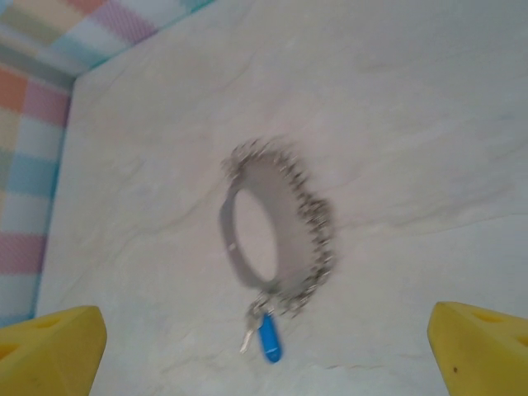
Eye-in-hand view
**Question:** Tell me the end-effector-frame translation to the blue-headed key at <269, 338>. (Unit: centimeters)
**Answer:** right by 0.7, down by 19.9, forward by 16.3

